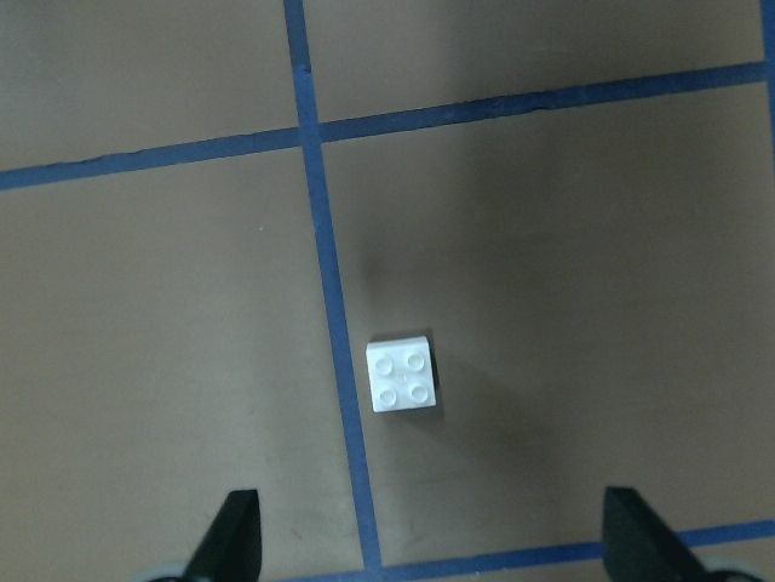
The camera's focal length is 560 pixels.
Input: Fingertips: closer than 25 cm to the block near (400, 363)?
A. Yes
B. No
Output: A
